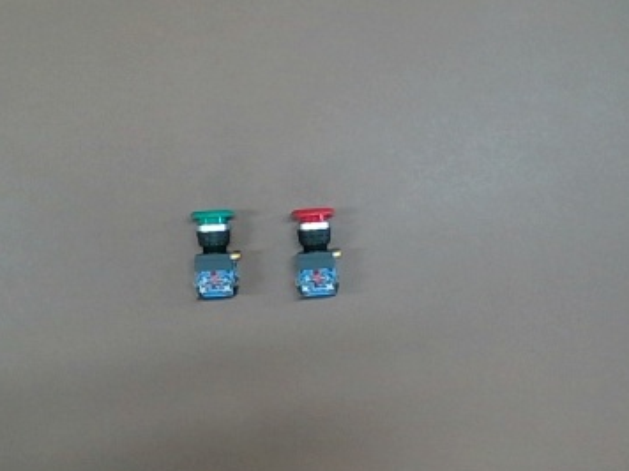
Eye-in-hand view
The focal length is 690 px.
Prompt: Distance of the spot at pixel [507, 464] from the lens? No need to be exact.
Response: Roughly 0.61 meters from the viewpoint.

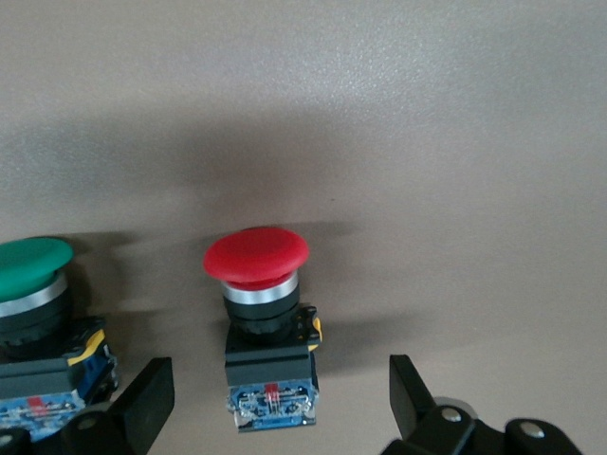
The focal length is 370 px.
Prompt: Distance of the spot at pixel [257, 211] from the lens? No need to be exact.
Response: Roughly 0.15 meters from the viewpoint.

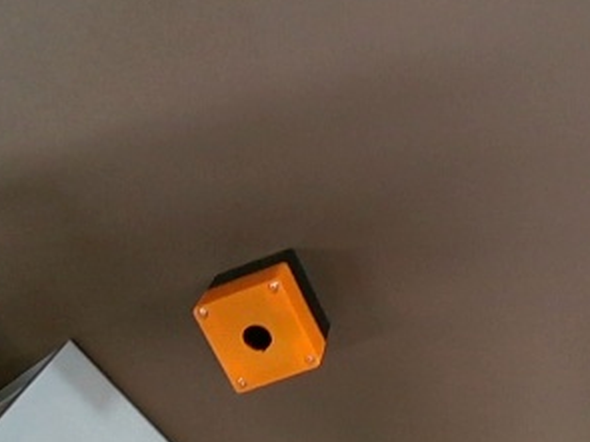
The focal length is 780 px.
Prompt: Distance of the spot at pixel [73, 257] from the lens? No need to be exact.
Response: Roughly 0.67 meters from the viewpoint.

